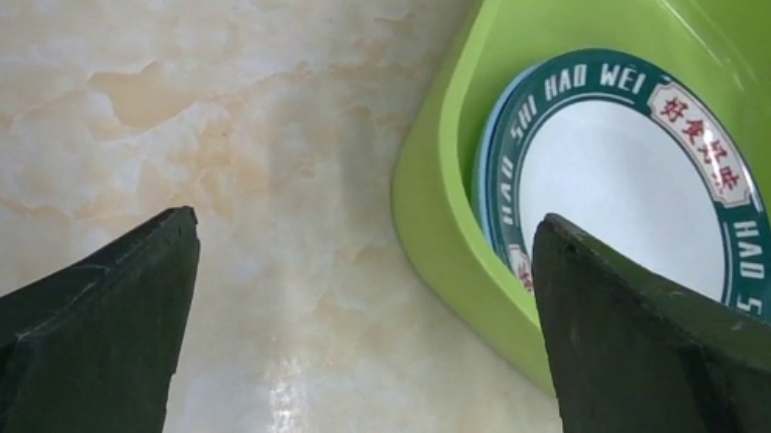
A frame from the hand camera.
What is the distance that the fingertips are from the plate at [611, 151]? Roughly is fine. 28 cm.
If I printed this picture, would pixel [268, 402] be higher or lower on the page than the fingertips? Lower.
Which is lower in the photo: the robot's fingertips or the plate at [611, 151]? The robot's fingertips.
